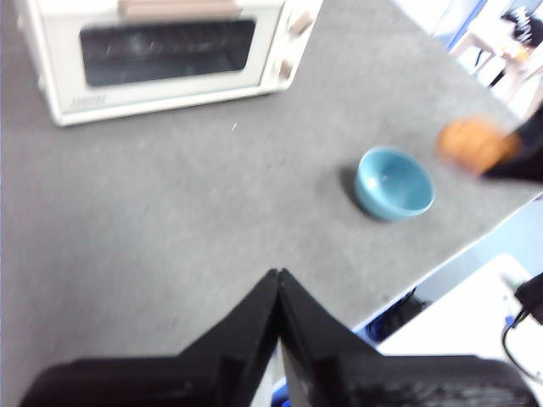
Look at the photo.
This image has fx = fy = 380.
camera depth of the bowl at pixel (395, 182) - 0.623 meters
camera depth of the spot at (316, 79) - 0.732 meters
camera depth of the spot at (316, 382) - 0.069 meters
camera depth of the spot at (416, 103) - 0.783 meters
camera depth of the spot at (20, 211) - 0.437 meters
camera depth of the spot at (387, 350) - 0.476 meters
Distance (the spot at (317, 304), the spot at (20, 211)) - 0.452 meters
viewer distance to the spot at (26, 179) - 0.460 meters
